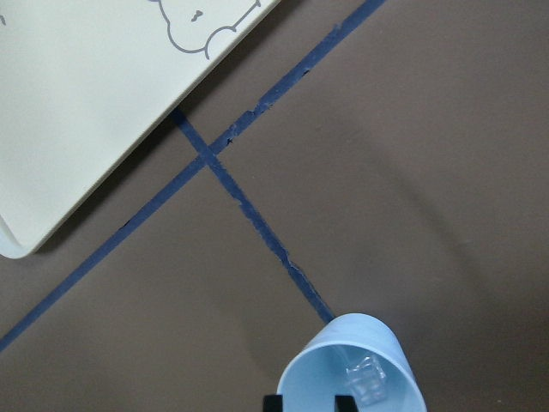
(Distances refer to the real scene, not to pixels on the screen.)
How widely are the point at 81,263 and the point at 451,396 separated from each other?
0.309m

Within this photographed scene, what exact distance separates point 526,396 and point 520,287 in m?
0.071

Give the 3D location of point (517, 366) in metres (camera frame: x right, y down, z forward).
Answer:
(0.156, 0.105, 0.254)

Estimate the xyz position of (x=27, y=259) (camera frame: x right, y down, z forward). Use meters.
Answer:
(-0.229, 0.051, 0.364)

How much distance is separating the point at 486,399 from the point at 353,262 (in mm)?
123

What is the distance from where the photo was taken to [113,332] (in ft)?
1.119

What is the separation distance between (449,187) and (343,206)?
70mm

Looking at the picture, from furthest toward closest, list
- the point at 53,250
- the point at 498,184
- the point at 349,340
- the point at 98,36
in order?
the point at 53,250 > the point at 98,36 > the point at 498,184 > the point at 349,340

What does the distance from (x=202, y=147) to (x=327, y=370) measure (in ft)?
0.611

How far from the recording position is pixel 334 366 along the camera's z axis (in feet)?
0.882

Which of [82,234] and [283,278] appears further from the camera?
[82,234]

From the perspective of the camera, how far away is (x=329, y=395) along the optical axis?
0.839 feet

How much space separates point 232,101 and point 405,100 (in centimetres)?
12.6

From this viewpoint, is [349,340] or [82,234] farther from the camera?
[82,234]

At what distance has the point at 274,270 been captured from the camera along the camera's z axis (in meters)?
0.298

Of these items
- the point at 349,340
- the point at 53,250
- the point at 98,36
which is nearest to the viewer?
the point at 349,340

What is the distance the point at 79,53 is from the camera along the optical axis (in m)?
0.338

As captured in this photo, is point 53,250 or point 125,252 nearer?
point 125,252

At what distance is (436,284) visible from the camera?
0.874 feet

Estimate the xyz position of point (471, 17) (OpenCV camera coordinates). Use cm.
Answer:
(12.6, -12.0, 25.4)

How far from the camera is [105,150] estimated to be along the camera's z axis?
0.332 meters

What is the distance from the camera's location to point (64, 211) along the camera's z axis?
34.3 centimetres

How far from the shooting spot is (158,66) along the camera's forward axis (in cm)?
31.6
